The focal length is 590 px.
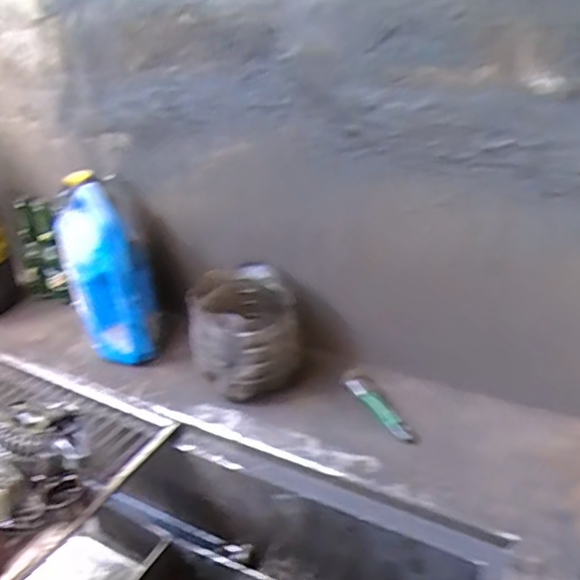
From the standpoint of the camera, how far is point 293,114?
830 millimetres

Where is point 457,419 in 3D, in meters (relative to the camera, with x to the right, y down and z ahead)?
(0.237, 0.182, 0.830)

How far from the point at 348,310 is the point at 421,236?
0.166 m

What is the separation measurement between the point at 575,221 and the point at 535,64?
0.621 feet

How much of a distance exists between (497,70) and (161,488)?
0.744 metres

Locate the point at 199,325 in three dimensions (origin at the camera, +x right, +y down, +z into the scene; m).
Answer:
(-0.139, 0.054, 0.906)

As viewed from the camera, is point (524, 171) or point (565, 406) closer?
point (524, 171)

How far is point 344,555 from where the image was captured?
804mm

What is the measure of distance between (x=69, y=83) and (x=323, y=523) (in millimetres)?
792

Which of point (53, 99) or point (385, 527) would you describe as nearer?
point (385, 527)

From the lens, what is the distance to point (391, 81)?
0.741 meters

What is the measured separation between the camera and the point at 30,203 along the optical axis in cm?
112.6

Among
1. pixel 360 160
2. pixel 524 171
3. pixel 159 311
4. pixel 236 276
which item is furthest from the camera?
pixel 159 311

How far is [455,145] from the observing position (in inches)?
28.98

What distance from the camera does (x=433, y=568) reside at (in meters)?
0.724

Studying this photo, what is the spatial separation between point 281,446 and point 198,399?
6.90 inches

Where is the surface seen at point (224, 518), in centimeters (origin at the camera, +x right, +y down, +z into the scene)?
(-10.0, 34.9, 89.8)

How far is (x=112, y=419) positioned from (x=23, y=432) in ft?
0.553

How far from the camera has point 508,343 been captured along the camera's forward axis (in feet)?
2.651

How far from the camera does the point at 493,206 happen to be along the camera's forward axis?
0.742 metres

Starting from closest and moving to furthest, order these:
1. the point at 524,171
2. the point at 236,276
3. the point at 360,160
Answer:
the point at 524,171, the point at 360,160, the point at 236,276

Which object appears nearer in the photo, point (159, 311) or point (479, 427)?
point (479, 427)

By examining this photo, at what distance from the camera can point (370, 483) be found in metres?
0.772
